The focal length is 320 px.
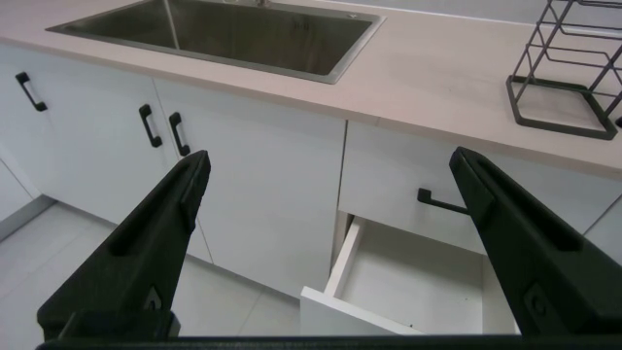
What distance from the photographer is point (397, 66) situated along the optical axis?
598 millimetres

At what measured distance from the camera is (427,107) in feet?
1.575

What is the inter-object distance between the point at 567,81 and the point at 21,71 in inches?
45.18

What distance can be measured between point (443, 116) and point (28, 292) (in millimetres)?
1289

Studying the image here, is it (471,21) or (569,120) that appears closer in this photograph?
(569,120)

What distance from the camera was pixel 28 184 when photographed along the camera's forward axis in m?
1.115

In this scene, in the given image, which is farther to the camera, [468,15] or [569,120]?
[468,15]

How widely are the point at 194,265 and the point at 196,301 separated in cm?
12.3

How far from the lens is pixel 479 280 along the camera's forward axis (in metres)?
0.712

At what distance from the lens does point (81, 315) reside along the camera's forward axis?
63mm

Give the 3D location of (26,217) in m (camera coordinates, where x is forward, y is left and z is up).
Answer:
(1.172, 1.035, -0.140)

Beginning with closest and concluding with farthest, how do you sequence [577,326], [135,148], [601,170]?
[577,326] < [601,170] < [135,148]

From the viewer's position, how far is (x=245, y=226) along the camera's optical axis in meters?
0.781

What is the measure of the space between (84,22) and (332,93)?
659 millimetres

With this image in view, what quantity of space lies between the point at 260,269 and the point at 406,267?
0.394 m

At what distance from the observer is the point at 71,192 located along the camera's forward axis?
1.043m

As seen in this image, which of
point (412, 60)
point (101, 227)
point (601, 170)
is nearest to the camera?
point (601, 170)

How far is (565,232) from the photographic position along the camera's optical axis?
0.084m

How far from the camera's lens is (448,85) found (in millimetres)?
542

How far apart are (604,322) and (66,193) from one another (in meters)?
1.329

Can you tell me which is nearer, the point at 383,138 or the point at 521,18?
the point at 383,138

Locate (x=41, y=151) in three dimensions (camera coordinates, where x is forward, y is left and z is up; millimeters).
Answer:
(944, 791, 83)

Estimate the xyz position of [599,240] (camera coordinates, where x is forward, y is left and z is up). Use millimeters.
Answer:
(466, -428, -90)
